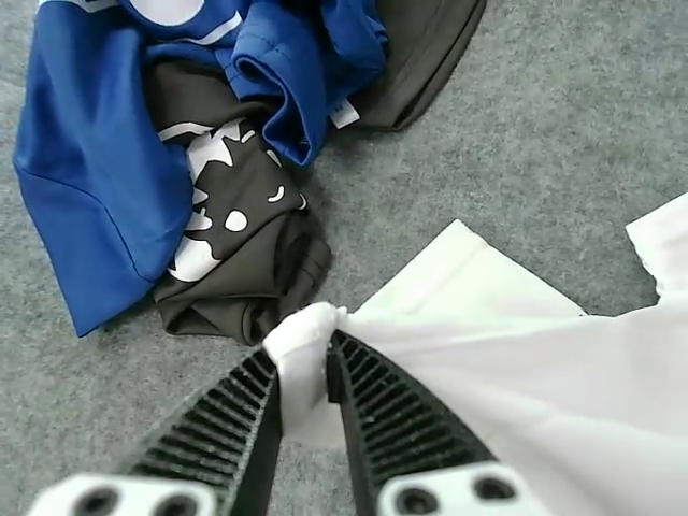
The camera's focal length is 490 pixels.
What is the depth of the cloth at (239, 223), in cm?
24.1
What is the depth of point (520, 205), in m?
0.244
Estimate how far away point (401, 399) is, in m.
0.099
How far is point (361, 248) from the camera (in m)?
0.254
